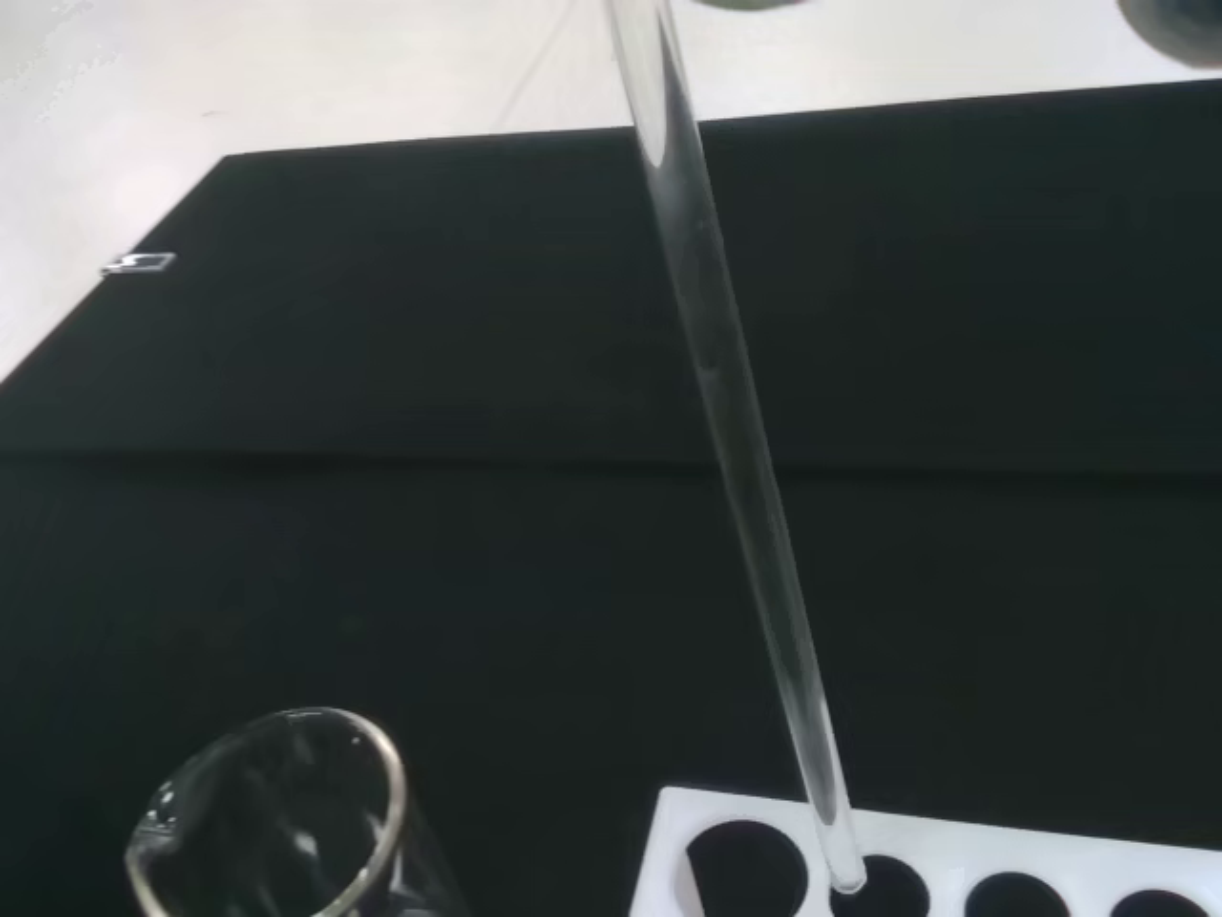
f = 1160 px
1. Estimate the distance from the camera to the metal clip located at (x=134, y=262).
approximately 77.6 cm
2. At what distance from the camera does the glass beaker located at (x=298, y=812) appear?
approximately 32.5 cm
